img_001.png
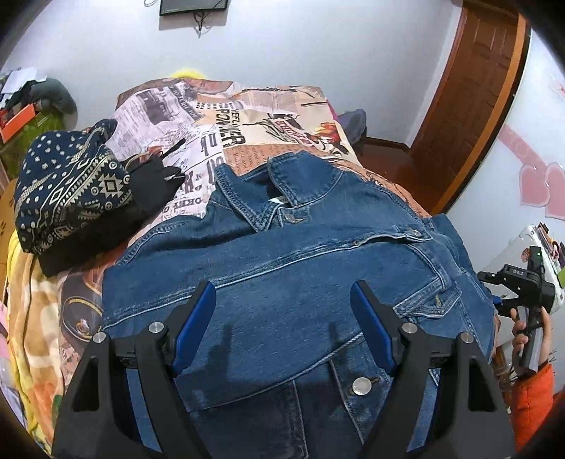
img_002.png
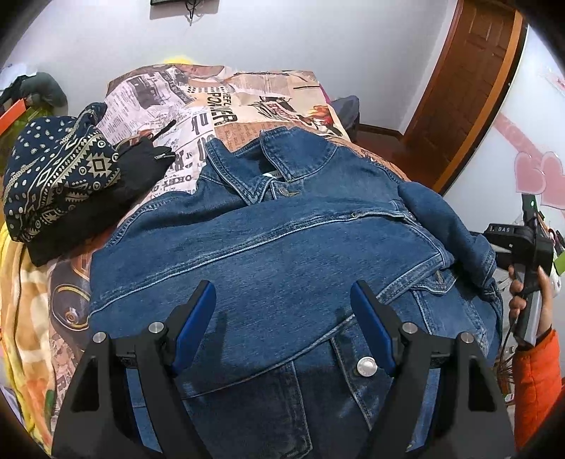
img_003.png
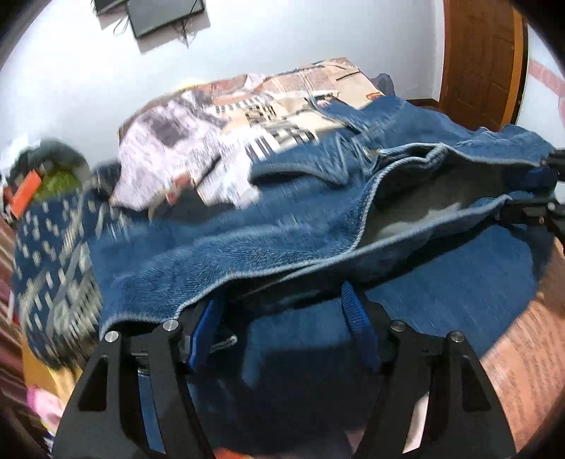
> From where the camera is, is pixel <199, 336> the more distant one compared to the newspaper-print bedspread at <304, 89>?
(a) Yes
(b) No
b
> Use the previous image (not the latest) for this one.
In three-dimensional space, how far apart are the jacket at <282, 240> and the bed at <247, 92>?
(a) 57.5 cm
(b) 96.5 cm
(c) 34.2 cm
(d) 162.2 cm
a
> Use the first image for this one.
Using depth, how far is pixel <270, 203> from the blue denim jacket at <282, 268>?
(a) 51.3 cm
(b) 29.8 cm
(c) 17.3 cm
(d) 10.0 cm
d
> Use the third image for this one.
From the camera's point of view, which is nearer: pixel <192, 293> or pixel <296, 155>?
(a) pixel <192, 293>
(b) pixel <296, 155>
a
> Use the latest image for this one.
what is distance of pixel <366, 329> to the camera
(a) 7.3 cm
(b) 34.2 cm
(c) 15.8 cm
a
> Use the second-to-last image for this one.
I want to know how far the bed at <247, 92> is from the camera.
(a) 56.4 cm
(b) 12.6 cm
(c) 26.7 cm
a
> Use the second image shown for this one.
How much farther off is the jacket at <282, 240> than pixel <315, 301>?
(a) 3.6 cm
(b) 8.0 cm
a
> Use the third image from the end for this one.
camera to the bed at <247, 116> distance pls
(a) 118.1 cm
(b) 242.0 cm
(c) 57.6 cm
c
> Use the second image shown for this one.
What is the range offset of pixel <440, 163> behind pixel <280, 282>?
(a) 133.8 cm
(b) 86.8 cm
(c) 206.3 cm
a
